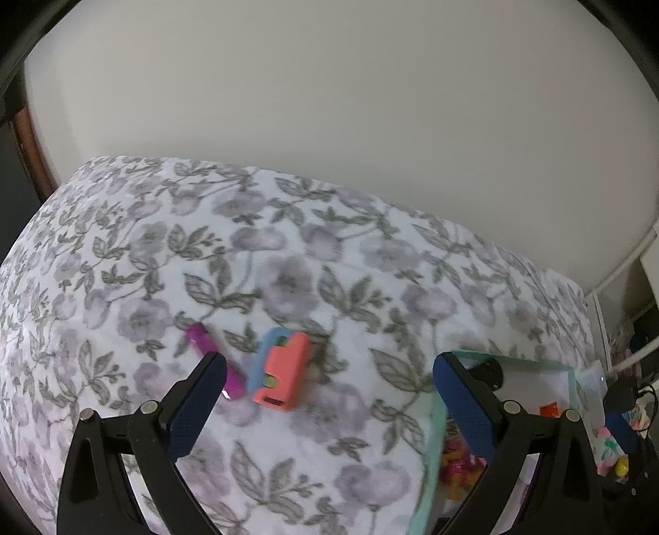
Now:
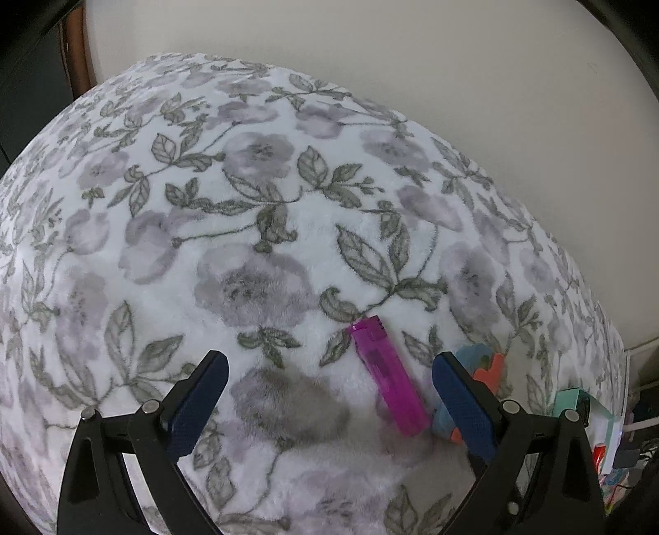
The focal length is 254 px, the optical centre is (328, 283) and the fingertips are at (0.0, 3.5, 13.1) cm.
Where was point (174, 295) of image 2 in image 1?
[108, 332]
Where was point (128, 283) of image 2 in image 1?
[88, 330]
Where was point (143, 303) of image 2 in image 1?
[95, 339]
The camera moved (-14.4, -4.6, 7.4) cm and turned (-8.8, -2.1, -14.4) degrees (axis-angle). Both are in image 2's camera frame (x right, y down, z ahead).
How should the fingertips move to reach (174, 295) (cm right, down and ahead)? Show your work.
Match in image 1: (108, 332)
Lens distortion: too large to triangulate
Depth ≈ 13.3 cm
Right of the camera ≈ -9.3 cm
Down from the camera ≈ 0.8 cm
From the fingertips = (right, down, depth) - fingertips = (-9.3, 0.8, 13.3) - (0.0, 3.5, 13.1) = (-9.3, -2.7, 0.2) cm
Would the fingertips close on that exact spot? no
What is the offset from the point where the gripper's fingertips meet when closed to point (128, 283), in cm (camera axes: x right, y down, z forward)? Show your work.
Match in image 1: (88, 330)
Lens distortion: too large to triangulate
Depth ≈ 12.8 cm
Right of the camera ≈ -13.1 cm
Down from the camera ≈ 0.0 cm
From the fingertips = (right, down, depth) - fingertips = (-13.1, 0.0, 12.8) - (0.0, 3.5, 13.1) = (-13.1, -3.5, -0.3) cm
Would the fingertips close on that exact spot? no
